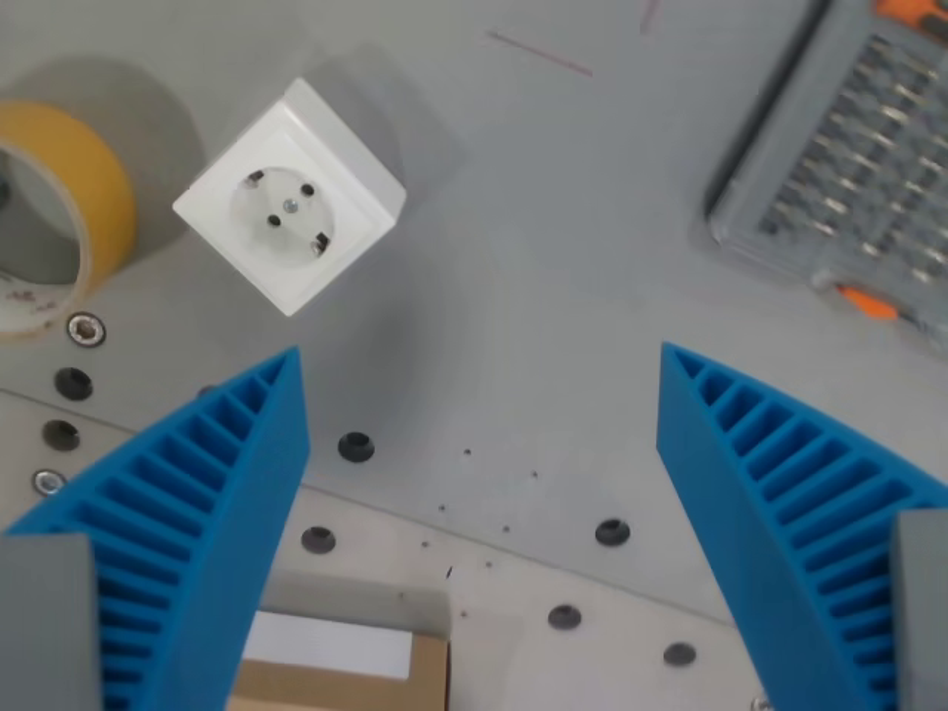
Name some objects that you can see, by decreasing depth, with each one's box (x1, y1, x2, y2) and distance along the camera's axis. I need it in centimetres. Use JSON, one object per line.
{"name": "gray plastic bit case", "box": [710, 0, 948, 330], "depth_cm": 37.8}
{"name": "white power socket", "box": [173, 79, 406, 316], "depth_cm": 35.5}
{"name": "yellow tape roll", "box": [0, 101, 136, 338], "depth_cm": 35.3}

